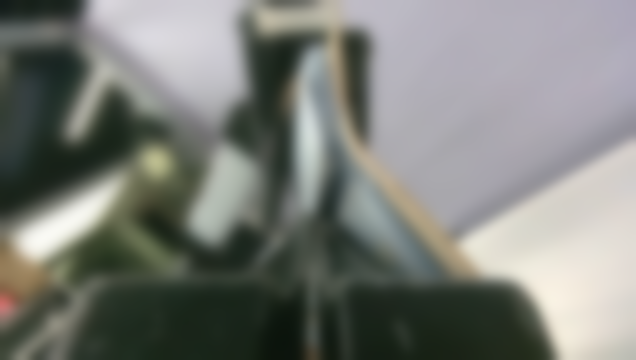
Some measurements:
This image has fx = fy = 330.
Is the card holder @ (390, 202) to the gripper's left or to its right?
Right.
